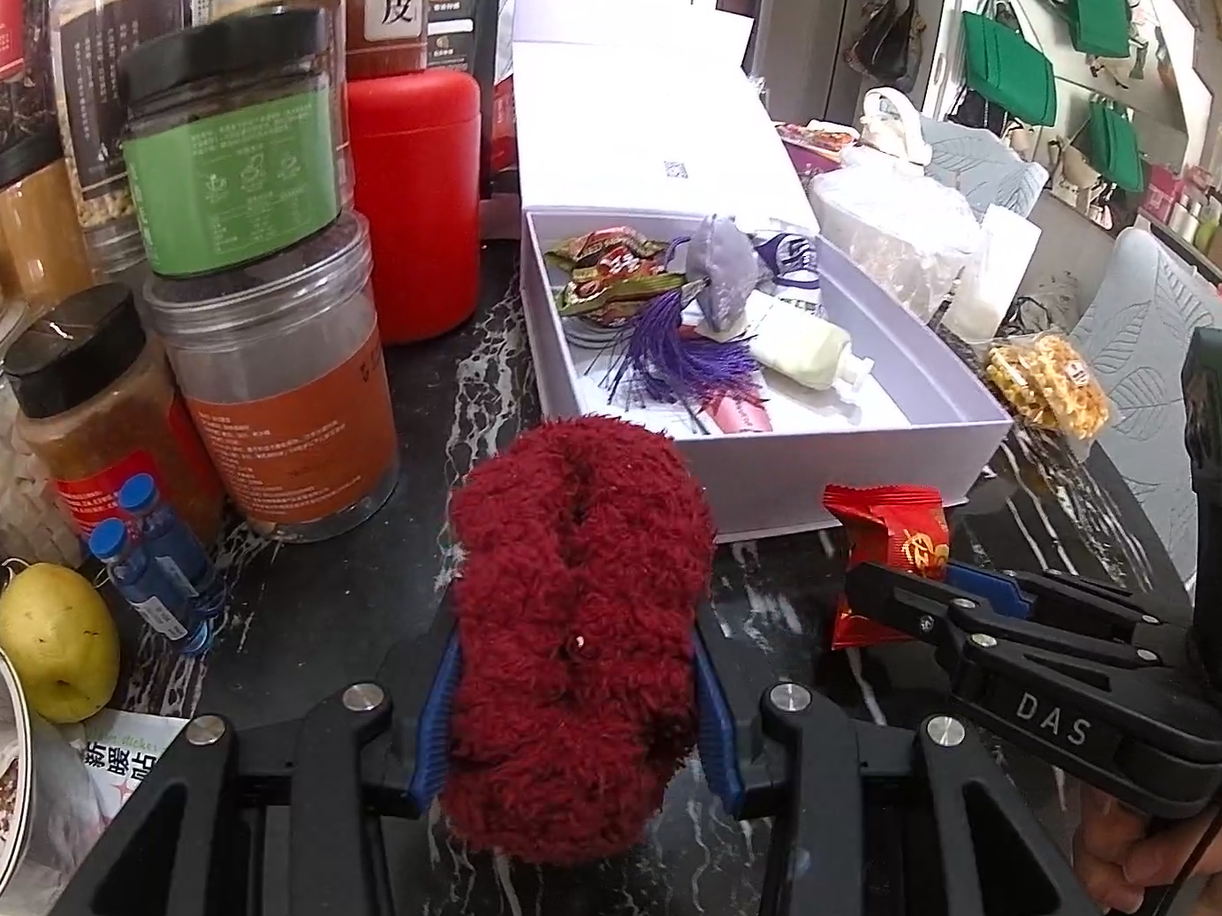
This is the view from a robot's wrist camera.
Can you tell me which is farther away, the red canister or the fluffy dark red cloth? the red canister
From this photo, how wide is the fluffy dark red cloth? 4.3 cm
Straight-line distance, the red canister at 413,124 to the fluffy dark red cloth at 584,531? 22.0 cm
